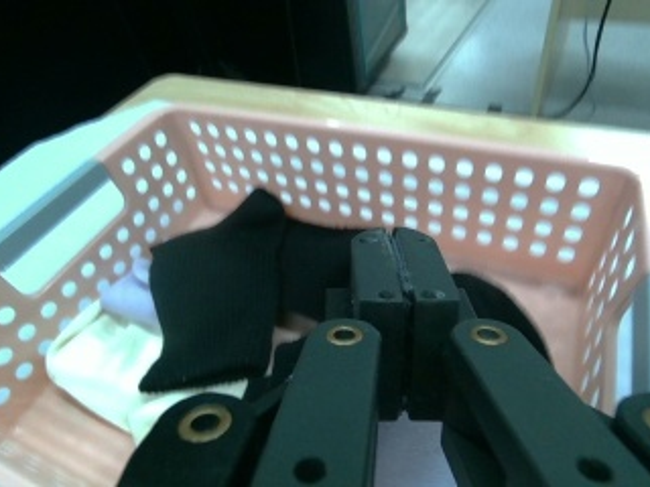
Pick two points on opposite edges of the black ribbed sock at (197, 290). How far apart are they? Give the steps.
Actual size ≈ 7.2 cm
Edge pixels: (151, 286), (277, 297)
Size in the image = √((277 − 151)² + (297 − 286)²) = 126 px
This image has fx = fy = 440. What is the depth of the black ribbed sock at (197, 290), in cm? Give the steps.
Distance from the camera = focal length × actual size ÷ size in the image = 440 × 7.2 ÷ 126 = 25.1 cm
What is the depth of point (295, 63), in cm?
138.4
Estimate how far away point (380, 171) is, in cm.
25.2
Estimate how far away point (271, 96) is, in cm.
48.6
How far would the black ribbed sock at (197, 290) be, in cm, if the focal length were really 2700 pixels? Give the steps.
Distance from the camera = focal length × actual size ÷ size in the image = 2700 × 7.2 ÷ 126 = 154.3 cm
